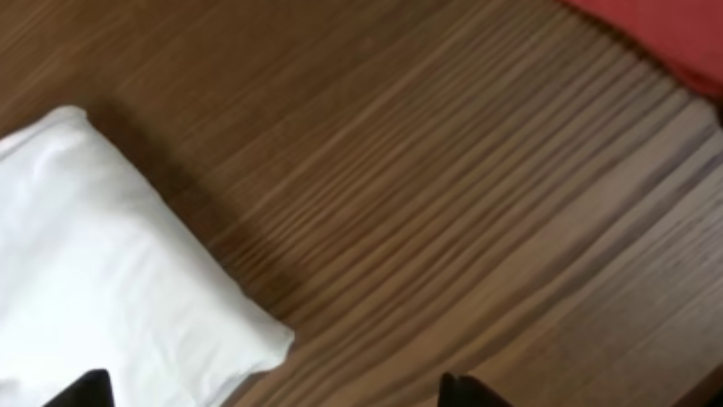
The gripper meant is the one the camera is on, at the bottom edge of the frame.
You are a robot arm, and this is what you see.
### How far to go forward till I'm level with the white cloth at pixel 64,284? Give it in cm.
15.7 cm

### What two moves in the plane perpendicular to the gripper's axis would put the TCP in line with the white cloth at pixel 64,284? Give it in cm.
left by 10.6 cm / down by 8.5 cm

